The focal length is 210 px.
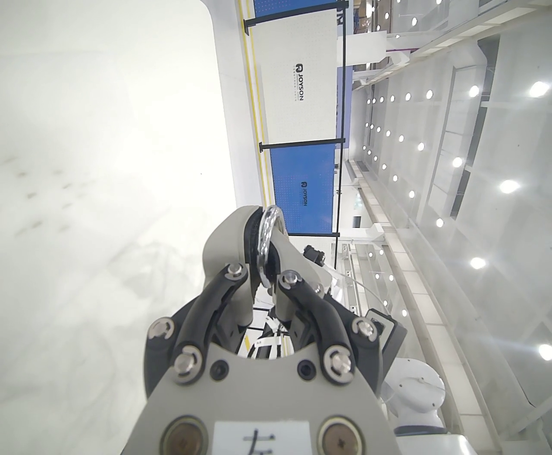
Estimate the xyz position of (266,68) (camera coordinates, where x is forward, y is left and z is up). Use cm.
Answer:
(252.5, 1.9, 202.4)

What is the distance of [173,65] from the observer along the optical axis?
316mm

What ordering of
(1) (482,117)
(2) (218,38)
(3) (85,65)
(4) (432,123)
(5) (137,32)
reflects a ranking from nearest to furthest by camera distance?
(3) (85,65), (5) (137,32), (2) (218,38), (1) (482,117), (4) (432,123)

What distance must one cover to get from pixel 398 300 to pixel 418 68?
10.479 m

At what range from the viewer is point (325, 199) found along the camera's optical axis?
3.257 meters

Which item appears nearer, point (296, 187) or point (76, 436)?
point (76, 436)

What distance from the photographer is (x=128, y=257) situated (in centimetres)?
26.3

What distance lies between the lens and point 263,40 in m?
2.368

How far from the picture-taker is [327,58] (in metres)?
2.313

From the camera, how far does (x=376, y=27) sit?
28.503 ft

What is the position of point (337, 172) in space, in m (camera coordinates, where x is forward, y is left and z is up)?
(3.100, -1.042, 0.849)

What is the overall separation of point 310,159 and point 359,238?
735.0cm

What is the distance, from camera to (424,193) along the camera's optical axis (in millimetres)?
8805

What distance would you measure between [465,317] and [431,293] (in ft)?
4.581

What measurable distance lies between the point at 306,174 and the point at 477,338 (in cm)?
818.5

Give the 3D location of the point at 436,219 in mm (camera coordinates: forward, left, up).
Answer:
(8331, -7022, 362)

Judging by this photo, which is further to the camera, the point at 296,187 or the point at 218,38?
the point at 296,187

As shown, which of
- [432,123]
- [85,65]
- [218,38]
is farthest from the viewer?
[432,123]

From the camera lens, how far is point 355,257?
368.93 inches

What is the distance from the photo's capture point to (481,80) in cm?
645.6

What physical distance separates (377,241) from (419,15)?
9.908 meters

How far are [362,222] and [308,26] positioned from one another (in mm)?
8948

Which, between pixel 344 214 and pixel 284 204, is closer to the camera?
pixel 284 204
